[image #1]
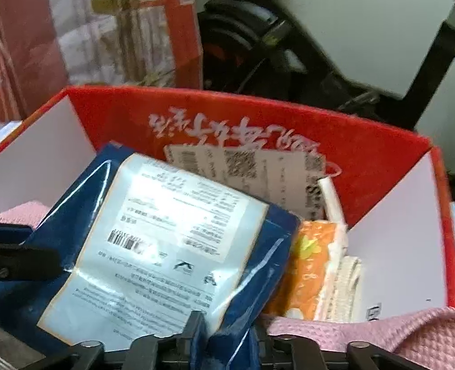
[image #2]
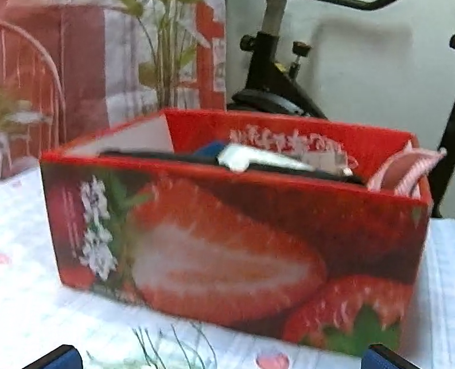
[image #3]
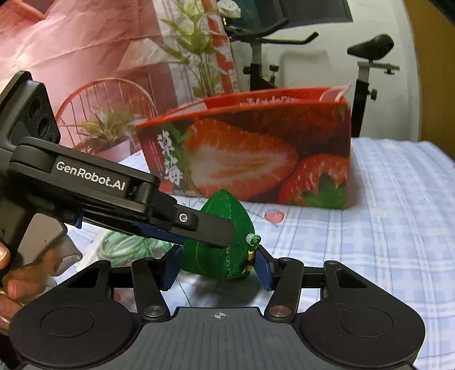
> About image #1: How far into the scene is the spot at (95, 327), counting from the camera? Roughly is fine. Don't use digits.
one hundred forty millimetres
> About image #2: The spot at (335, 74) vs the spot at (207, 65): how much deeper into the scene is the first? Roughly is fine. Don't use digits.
two hundred sixty-five millimetres
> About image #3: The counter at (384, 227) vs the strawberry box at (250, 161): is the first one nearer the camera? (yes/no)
yes
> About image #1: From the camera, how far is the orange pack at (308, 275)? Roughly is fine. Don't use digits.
one hundred eighty-seven millimetres
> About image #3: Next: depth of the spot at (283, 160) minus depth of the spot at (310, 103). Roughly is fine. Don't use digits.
fifty-one millimetres
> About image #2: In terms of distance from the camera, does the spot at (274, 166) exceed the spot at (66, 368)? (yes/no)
yes
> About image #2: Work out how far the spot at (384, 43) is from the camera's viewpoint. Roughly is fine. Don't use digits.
one thousand two hundred fifty millimetres
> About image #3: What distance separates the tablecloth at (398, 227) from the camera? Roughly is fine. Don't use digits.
one hundred seventy millimetres
